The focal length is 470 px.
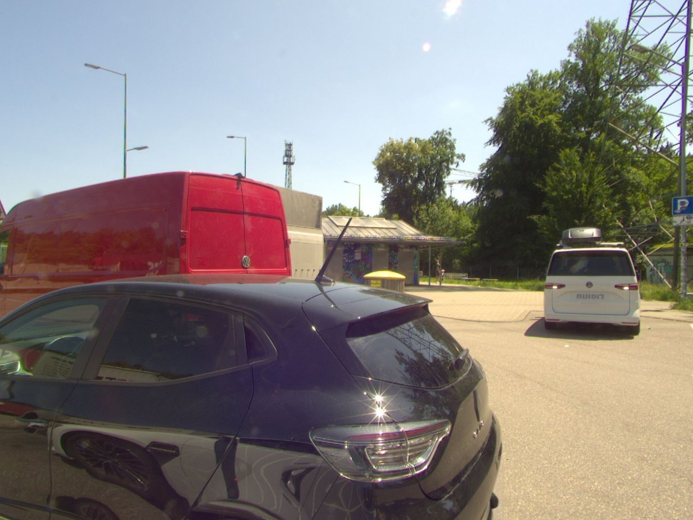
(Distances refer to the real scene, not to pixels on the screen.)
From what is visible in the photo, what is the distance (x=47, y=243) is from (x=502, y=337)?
28.4ft

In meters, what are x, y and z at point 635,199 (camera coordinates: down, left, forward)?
(-6.27, -30.93, 51.80)

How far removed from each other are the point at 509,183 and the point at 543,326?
147 ft

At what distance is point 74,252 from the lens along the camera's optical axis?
19.4 ft

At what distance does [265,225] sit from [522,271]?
164 ft

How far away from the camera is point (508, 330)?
11.2 m

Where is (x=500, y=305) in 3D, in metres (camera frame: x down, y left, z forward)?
(1.64, -5.78, 17.97)

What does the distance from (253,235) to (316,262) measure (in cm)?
379

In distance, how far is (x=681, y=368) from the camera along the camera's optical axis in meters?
7.00

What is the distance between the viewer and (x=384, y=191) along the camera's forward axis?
226 feet

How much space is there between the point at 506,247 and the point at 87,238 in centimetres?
5127

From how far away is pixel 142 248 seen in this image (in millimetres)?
5103

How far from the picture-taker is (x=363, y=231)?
2968cm

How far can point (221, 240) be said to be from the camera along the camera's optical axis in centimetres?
521

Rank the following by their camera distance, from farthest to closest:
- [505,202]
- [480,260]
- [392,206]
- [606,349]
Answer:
[392,206] → [480,260] → [505,202] → [606,349]

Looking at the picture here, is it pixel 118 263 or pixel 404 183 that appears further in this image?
pixel 404 183

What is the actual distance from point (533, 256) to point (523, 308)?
35.7 metres

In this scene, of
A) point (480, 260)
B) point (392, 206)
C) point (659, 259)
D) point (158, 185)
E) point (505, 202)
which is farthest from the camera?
point (392, 206)

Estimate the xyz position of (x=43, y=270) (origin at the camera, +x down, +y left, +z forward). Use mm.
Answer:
(149, 4271, 6380)

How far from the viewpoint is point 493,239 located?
58489 mm

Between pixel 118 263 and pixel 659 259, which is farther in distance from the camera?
pixel 659 259

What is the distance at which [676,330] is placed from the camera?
37.3 feet

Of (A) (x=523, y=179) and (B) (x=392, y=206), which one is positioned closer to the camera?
(A) (x=523, y=179)
